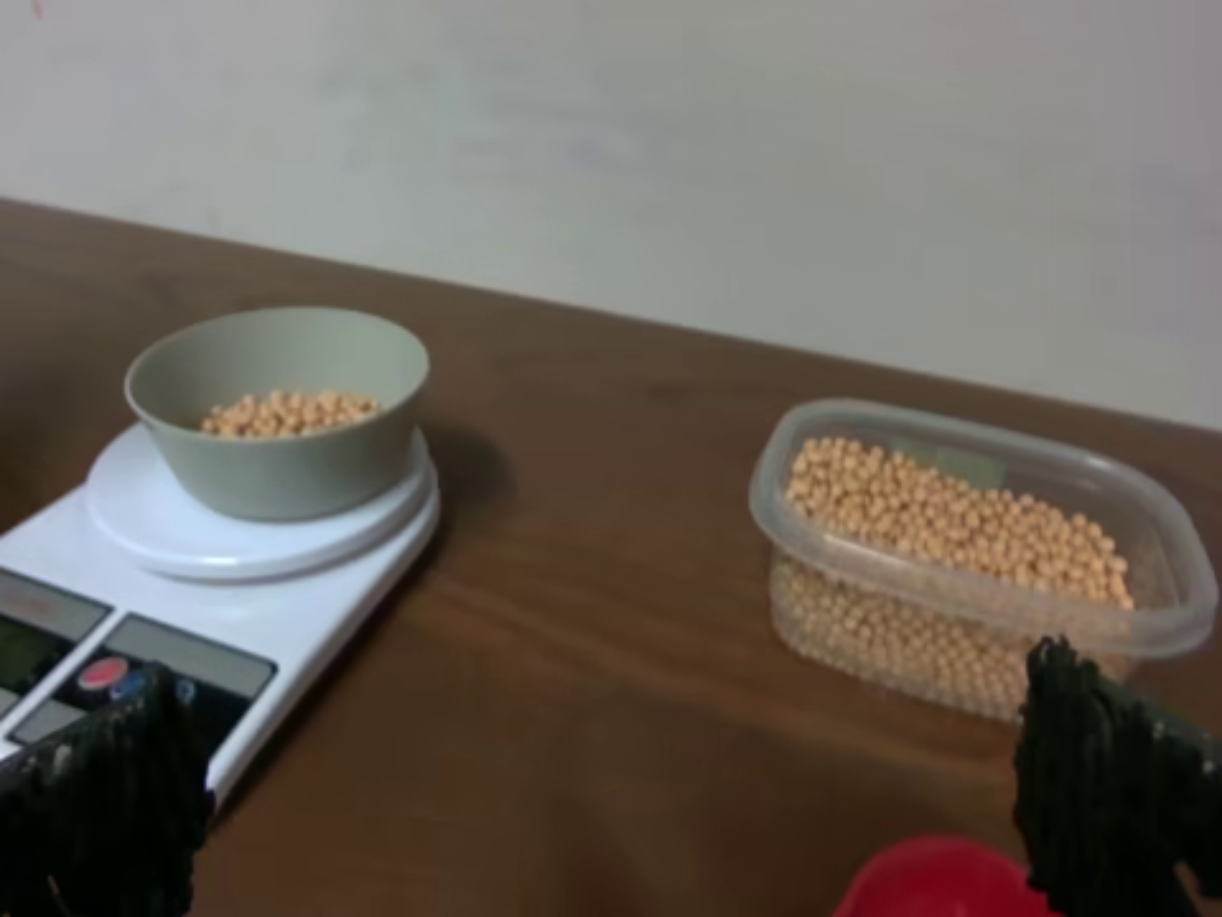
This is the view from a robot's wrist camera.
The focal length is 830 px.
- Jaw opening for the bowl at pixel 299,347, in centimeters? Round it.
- 11 cm
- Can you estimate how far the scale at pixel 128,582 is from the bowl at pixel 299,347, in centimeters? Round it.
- 13 cm
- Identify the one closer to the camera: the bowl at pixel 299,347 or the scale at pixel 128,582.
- the scale
